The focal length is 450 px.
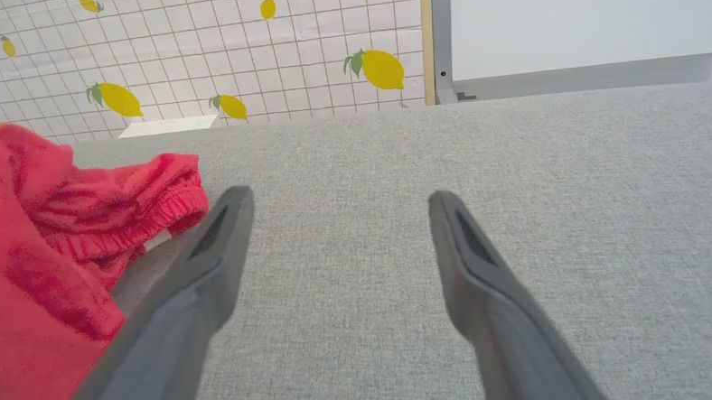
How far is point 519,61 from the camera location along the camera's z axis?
1036 mm

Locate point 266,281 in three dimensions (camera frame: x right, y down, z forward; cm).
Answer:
(-4.9, 4.4, 24.6)

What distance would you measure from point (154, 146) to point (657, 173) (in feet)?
1.29

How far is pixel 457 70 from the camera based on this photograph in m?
1.06

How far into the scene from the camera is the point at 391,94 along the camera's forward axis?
903 millimetres

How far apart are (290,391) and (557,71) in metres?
1.05

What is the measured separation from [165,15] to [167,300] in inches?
35.47

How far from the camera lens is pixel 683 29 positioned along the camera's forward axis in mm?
976

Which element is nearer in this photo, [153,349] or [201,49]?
[153,349]

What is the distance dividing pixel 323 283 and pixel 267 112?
0.74 meters

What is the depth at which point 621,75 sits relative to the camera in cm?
102.7

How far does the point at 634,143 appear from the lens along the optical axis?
12.38 inches

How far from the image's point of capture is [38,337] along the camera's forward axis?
172 mm

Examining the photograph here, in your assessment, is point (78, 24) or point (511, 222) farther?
point (78, 24)

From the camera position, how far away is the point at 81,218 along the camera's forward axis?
21.3 cm

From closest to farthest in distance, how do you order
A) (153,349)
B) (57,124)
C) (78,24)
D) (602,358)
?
1. (153,349)
2. (602,358)
3. (78,24)
4. (57,124)

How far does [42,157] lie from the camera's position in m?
0.20

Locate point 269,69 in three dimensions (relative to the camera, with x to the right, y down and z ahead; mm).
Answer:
(-174, -265, 884)

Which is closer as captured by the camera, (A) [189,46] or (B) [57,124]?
(A) [189,46]

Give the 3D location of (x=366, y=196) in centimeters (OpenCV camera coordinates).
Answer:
(0.7, -0.3, 29.5)

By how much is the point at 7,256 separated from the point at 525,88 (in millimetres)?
1087

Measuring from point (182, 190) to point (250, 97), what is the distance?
717 mm

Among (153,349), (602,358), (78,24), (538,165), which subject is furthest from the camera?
(78,24)
